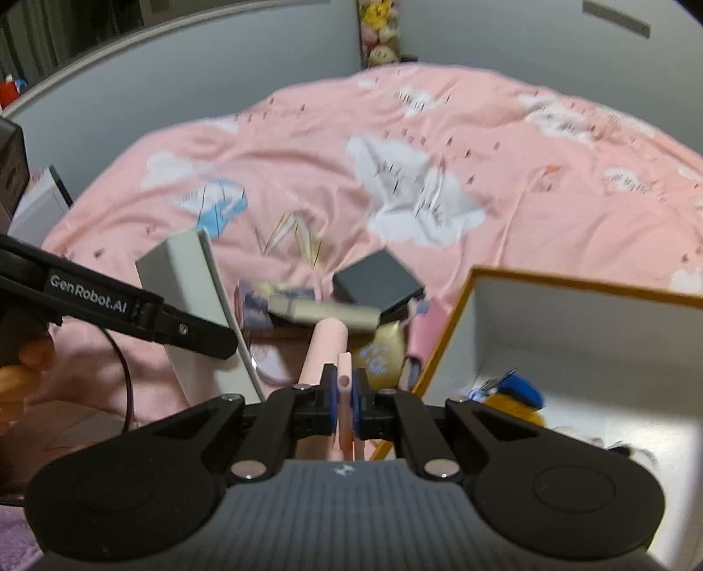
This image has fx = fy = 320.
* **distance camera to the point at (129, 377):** 22.5 centimetres
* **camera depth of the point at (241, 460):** 5.9 centimetres
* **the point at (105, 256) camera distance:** 27.4 centimetres
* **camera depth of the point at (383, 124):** 63.8 centimetres
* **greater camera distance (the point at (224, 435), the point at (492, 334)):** the point at (492, 334)
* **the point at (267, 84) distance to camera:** 146.8 centimetres
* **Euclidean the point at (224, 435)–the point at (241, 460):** 1.5 centimetres
